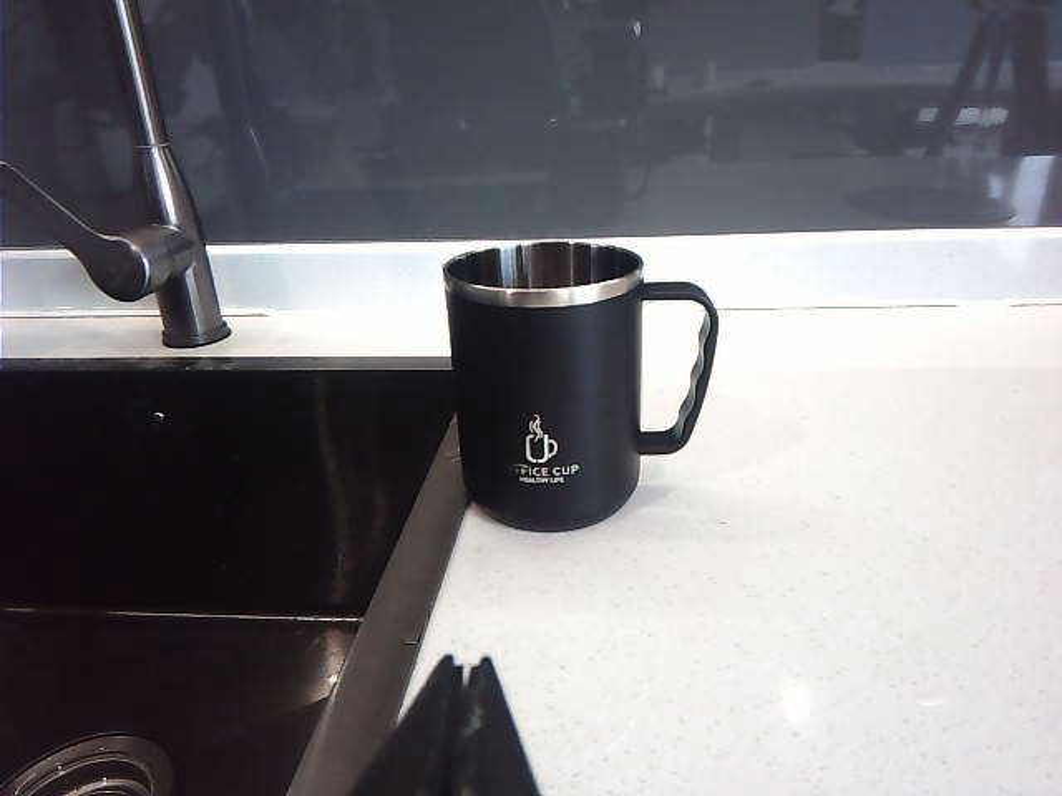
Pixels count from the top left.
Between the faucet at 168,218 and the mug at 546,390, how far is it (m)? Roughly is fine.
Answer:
Close to 0.38 m.
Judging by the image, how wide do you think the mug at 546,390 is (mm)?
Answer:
I'd estimate 111 mm.
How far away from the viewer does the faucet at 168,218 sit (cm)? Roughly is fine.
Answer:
Somewhere near 54 cm.
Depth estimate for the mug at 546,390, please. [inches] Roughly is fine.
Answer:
About 12 in.
